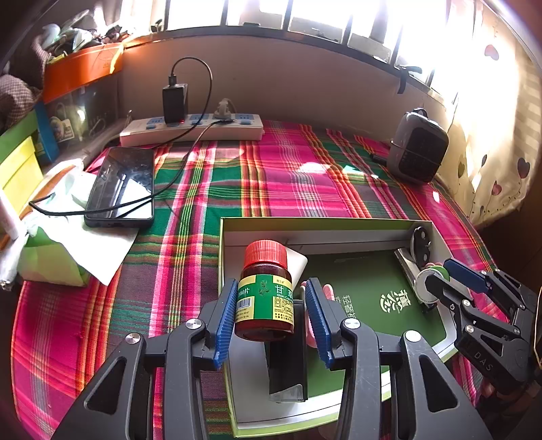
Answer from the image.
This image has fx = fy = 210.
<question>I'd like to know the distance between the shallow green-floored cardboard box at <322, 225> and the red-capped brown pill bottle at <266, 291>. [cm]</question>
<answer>9.3 cm</answer>
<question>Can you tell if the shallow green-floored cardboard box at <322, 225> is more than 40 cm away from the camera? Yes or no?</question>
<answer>no</answer>
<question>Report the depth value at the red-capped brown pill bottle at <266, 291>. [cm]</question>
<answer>10.1 cm</answer>
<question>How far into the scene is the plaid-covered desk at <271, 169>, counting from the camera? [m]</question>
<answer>0.269 m</answer>
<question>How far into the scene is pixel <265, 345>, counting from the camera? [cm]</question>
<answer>12.3 cm</answer>
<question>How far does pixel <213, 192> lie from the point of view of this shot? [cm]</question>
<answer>22.0 cm</answer>
